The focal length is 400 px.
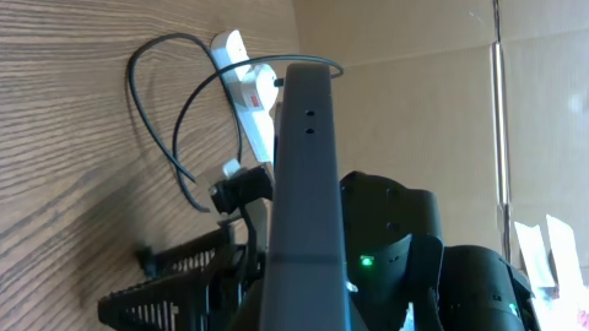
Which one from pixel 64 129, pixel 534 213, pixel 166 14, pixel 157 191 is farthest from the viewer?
pixel 534 213

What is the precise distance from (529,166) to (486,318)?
2.735 feet

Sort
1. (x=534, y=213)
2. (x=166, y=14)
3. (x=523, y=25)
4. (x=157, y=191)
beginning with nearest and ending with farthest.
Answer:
(x=157, y=191) < (x=166, y=14) < (x=523, y=25) < (x=534, y=213)

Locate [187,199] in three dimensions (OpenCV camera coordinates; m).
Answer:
(-0.116, 0.036, 0.425)

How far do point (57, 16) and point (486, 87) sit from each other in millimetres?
902

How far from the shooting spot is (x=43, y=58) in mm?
267

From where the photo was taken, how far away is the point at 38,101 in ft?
0.85

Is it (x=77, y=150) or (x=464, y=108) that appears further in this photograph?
(x=464, y=108)

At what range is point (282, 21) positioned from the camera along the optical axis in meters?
0.87

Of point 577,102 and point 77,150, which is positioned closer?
point 77,150

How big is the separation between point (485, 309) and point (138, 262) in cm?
26.8

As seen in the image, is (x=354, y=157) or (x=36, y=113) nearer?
(x=36, y=113)

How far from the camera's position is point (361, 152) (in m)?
1.03

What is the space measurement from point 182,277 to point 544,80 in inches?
37.09

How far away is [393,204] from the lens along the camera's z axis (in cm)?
24.2

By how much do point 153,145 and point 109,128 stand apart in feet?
0.19

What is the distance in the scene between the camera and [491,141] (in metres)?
0.96

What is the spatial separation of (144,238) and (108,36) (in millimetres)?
178

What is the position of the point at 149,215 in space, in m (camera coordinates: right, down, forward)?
(-0.133, 0.045, 0.360)

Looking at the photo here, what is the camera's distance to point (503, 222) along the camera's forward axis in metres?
1.00

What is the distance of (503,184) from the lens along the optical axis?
98.1 centimetres

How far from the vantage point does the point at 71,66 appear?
0.29 m

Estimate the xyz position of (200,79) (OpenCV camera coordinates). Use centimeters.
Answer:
(-11.5, -10.5, 48.0)
